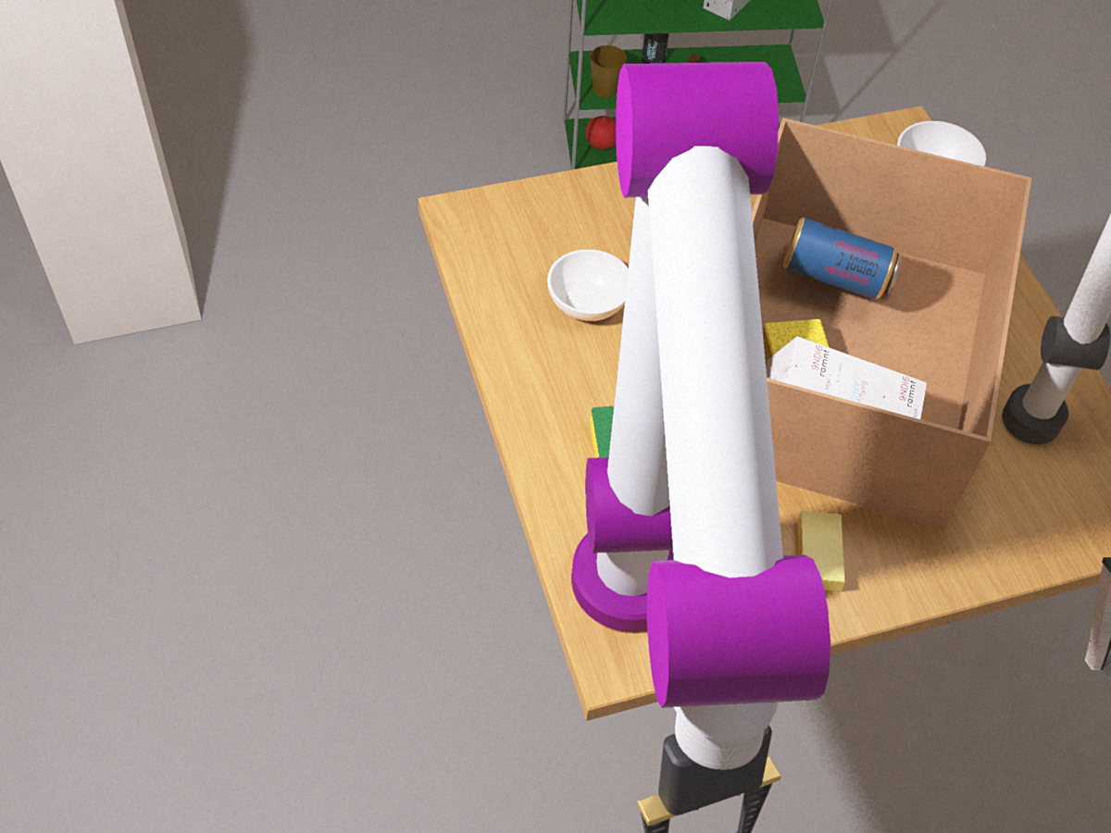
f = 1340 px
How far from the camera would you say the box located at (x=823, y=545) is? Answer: 145 cm.
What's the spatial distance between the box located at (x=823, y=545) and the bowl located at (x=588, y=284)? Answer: 45 cm.
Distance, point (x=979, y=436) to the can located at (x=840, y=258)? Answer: 32 cm.
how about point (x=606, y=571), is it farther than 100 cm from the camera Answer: Yes.
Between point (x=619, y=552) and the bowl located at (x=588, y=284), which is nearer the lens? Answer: Point (x=619, y=552).
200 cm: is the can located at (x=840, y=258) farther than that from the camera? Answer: No.
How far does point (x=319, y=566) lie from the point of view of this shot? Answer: 251 cm.
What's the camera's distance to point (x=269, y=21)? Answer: 342 cm.
